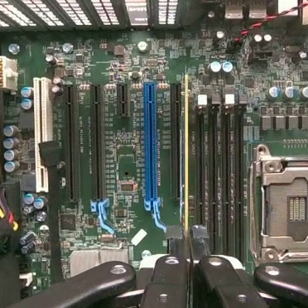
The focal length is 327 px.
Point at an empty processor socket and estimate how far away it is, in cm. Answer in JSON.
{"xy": [298, 206], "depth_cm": 26.1}
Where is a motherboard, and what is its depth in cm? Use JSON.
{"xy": [118, 165], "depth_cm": 26.0}
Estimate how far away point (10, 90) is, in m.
0.25
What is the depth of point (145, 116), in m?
0.25
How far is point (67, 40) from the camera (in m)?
0.26
